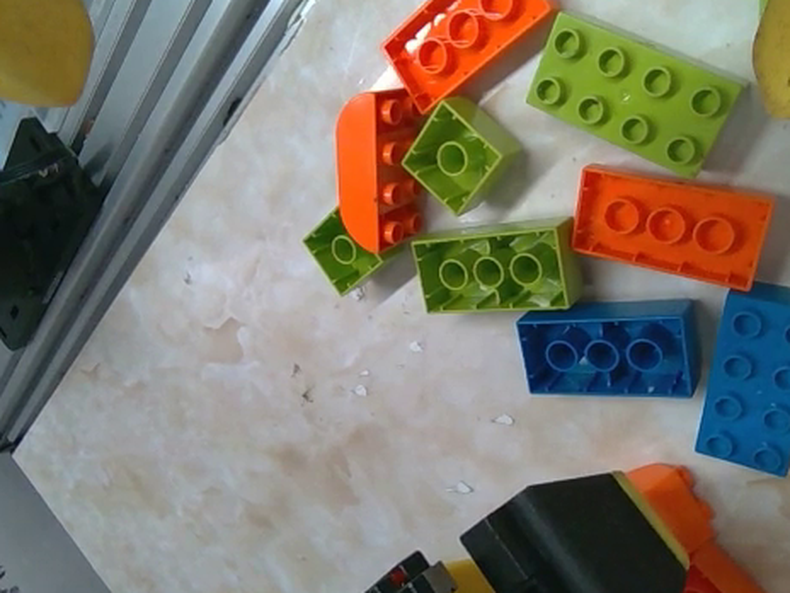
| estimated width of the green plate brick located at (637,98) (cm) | 3.1 |
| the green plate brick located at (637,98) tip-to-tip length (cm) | 6.3 |
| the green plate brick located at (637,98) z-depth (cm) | 21.5 |
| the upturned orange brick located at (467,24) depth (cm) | 24.6 |
